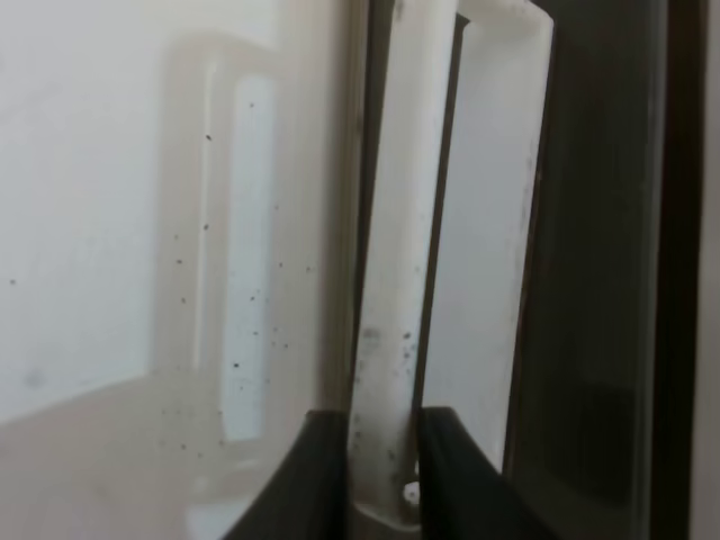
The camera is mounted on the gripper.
[request] Work out how much farther the point at <253, 52> lies from the camera than the point at <45, 219> does.
[reply] 1.1 inches
[request] Work out how much farther the point at <55, 82> lies from the camera than the point at <451, 521> does.
[reply] 1.4 inches
[request] Work out how much farther the point at <286, 352> lies from the camera than the point at <74, 488> does.
[reply] 1.3 inches
[request] What's the distance between the point at <45, 219> and the point at <253, 52>?
[reply] 2.3 inches
[request] Compute the norm of the vector from the point at <286, 352> to the point at <55, 82>.
[reply] 3.0 inches
